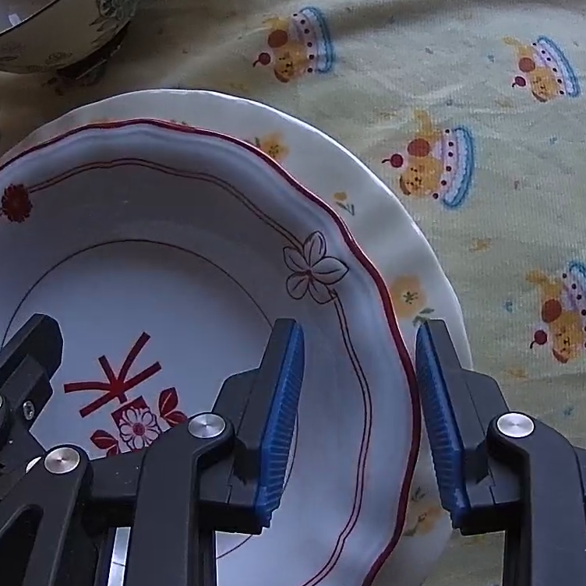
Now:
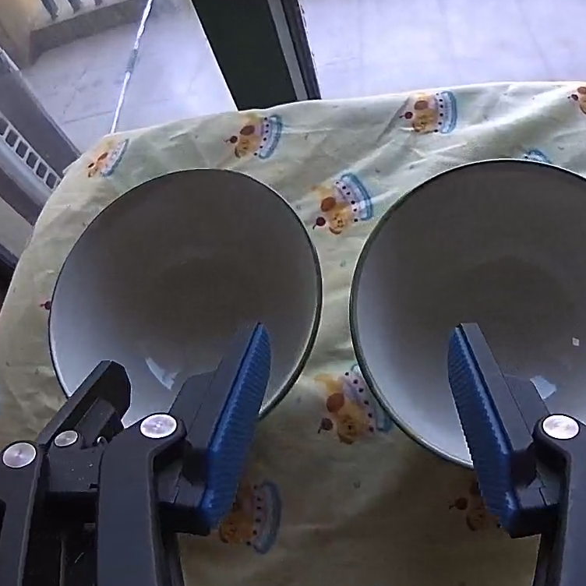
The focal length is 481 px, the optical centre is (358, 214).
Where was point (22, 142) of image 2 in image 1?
out of view
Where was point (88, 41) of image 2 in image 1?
out of view
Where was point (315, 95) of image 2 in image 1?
out of view
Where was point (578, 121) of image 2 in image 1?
out of view
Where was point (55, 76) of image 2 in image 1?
out of view
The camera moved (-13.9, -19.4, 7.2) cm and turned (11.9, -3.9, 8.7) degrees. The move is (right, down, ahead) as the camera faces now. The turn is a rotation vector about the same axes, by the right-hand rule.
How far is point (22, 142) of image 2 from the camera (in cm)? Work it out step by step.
In image 1: out of view, so can't triangulate
Depth by eye ≈ 114.6 cm
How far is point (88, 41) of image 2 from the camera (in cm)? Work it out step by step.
In image 1: out of view, so can't triangulate
Depth by eye ≈ 175.7 cm
